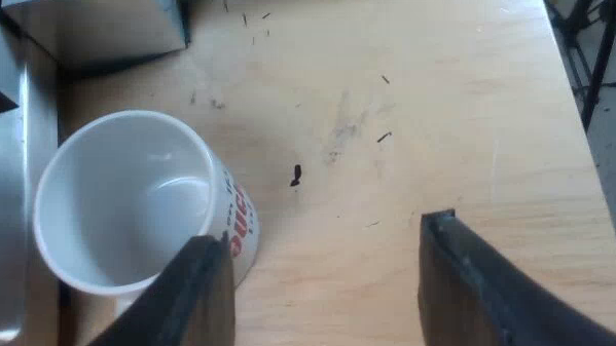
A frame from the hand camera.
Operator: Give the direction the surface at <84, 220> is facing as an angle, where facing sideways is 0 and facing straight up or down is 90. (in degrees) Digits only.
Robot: 4
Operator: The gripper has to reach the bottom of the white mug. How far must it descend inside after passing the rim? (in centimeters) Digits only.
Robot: 9.4
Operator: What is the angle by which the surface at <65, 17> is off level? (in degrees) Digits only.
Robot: 89
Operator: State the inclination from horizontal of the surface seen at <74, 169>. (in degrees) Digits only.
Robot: 85
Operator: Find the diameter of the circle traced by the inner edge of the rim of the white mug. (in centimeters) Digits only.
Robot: 7.3
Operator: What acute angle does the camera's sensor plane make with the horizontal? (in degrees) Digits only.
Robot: 18
